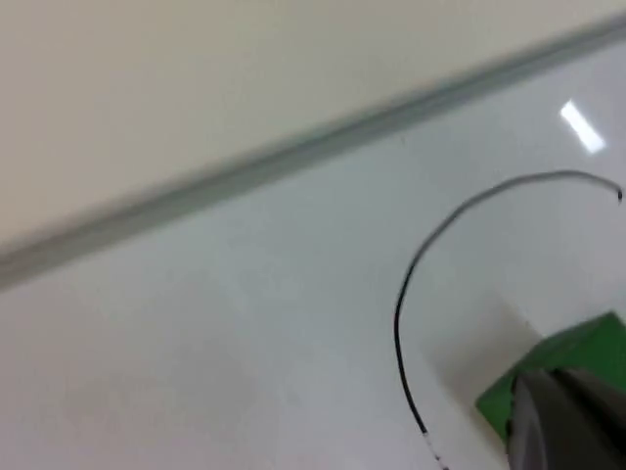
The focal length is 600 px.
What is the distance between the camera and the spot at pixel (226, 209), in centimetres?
26.7

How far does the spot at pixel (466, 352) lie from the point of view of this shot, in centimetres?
26.7

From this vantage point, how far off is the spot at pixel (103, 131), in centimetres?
27.0

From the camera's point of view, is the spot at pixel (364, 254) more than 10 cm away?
yes

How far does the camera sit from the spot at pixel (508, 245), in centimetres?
28.8

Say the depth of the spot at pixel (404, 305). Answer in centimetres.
26.8

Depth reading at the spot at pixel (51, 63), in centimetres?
27.6

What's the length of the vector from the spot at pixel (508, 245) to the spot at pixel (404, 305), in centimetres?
6.2

